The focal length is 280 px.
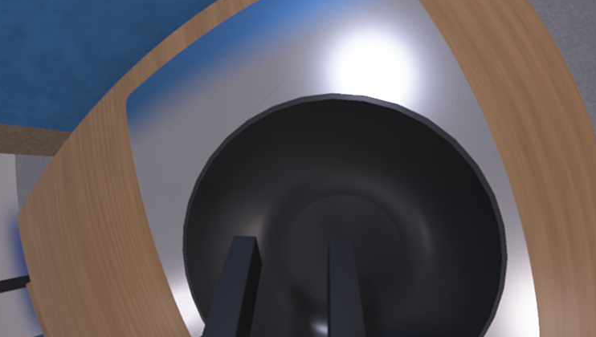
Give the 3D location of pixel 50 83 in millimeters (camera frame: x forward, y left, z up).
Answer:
(470, 611, 212)

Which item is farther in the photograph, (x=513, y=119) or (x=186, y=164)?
(x=186, y=164)

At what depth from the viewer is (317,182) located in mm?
178

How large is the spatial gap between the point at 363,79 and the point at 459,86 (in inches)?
2.54

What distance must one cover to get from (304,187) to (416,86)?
0.100 metres

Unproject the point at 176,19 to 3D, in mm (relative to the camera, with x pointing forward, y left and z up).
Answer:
(513, 270, 328)

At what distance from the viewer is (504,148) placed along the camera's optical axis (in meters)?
0.144

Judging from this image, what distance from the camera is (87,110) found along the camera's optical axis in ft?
2.129

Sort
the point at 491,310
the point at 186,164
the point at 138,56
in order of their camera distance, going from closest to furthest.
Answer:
the point at 491,310 < the point at 186,164 < the point at 138,56

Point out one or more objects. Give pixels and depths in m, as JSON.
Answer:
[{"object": "bowl", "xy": [365, 196], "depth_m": 0.169}]

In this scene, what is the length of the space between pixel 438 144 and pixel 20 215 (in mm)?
813

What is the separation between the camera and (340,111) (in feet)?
0.452

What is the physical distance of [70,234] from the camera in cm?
30.8

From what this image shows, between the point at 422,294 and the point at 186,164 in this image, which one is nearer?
the point at 422,294

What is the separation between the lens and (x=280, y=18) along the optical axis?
19.9 cm

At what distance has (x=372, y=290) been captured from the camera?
0.165 meters

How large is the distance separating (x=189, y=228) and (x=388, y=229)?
12.3 centimetres

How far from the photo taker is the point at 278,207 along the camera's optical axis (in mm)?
185
